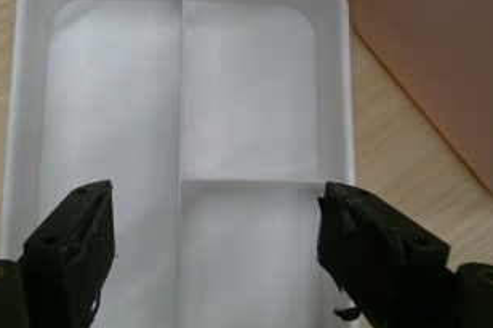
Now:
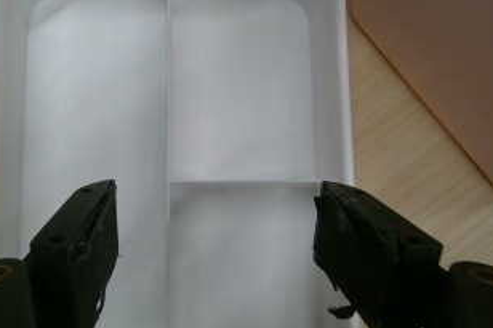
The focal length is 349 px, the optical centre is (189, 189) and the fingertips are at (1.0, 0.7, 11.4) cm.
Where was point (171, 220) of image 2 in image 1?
[181, 218]
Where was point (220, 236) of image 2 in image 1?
[226, 233]
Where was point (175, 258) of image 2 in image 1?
[183, 255]
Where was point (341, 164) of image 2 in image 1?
[343, 165]
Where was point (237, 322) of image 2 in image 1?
[242, 318]
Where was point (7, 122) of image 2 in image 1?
[28, 120]
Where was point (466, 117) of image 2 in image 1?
[462, 124]
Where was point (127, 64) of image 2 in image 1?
[141, 69]
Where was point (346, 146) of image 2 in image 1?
[348, 148]
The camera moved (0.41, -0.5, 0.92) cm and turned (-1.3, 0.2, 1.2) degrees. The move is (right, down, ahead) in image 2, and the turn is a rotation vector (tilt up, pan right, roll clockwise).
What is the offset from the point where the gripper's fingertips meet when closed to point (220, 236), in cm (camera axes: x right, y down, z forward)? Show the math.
Same point in image 1: (226, 233)
Lens distortion: small, but the shift is too small to rely on once the turn is undone
Estimated depth ~ 17.3 cm
Right of the camera = (x - centre x) * depth / focal length = (220 - 189) * 17.3 / 349 = 1.5 cm
Down from the camera = (y - centre y) * depth / focal length = (236 - 189) * 17.3 / 349 = 2.3 cm
Offset = (right, down, depth) - fingertips = (1.5, 2.3, 17.3) - (1.0, 0.7, 11.4) = (0.5, 1.6, 5.9) cm
Would the fingertips close on that exact spot? no
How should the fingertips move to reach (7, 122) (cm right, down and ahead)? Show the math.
Same point in image 1: (28, 120)
Lens distortion: small
Without the rotation = (28, 120) rotated by (1.3, -0.2, -1.2) degrees = (24, 115)
Parallax in x = 24 - 7 = 17 px
Pixels from centre = 24 - 189 = -165 px
Depth = (focal length * move right - pixels from centre * move ahead) / parallax = (349 * 0.41 - (-165) * 0.92) / 17 = (143.09 - (-151.8)) / 17 = 294.89 / 17 = 17.3 cm
Right of the camera = (x - centre x) * depth / focal length = (7 - 189) * 17.3 / 349 = -9.0 cm
Down from the camera = (y - centre y) * depth / focal length = (122 - 189) * 17.3 / 349 = -3.3 cm
Offset = (right, down, depth) - fingertips = (-9.0, -3.3, 17.3) - (1.0, 0.7, 11.4) = (-10.0, -4.0, 5.9) cm
Would the fingertips close on that exact spot? no
